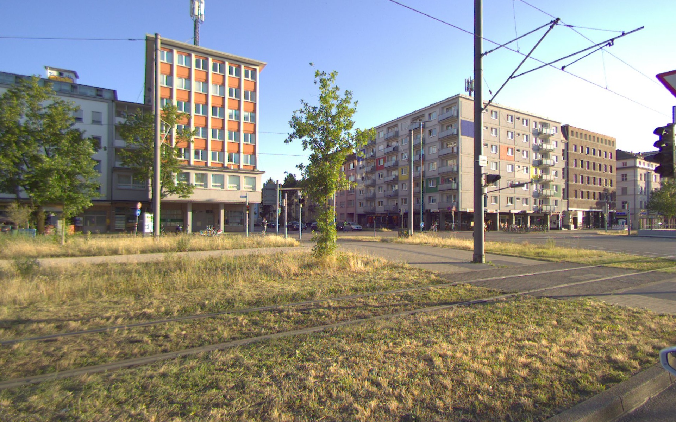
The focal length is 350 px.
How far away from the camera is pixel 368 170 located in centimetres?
7654

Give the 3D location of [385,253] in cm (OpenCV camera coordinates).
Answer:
(168, 145, 1305)

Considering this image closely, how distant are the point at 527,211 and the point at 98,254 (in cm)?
7209

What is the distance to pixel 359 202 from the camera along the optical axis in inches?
3134

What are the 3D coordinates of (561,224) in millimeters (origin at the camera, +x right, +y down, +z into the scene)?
(45119, 2158, 70789)

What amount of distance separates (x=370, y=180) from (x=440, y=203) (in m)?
20.8

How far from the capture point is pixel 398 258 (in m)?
11.0

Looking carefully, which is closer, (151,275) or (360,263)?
(151,275)

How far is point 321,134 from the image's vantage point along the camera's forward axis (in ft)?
33.8

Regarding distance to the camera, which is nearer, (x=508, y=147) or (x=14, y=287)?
(x=14, y=287)

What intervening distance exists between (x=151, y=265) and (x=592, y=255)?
16040 mm

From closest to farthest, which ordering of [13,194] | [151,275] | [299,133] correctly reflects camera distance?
[151,275] → [299,133] → [13,194]

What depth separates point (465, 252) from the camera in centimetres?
1407

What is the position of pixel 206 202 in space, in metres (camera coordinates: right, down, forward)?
(-19.46, -1.52, 50.41)

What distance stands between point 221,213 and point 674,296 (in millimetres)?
46549

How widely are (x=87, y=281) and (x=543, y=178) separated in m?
73.2

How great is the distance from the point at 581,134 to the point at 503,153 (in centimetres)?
2815

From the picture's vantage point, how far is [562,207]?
2791 inches

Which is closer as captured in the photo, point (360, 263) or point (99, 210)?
point (360, 263)

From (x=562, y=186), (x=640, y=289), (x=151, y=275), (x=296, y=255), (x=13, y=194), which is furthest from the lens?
(x=562, y=186)

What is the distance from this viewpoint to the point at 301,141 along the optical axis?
9.92 m

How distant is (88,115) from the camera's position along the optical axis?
43.7 m

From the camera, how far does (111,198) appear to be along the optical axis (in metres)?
44.0
